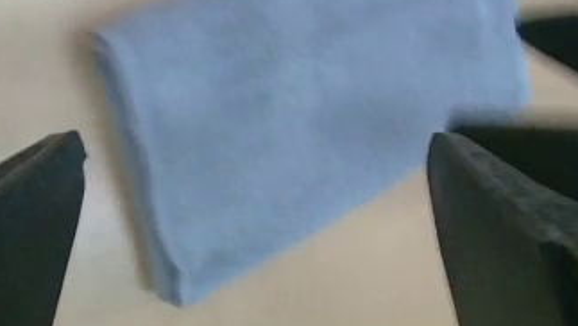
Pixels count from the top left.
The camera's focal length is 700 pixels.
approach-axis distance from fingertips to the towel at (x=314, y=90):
12.8 cm
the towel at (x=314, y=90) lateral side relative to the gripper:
right
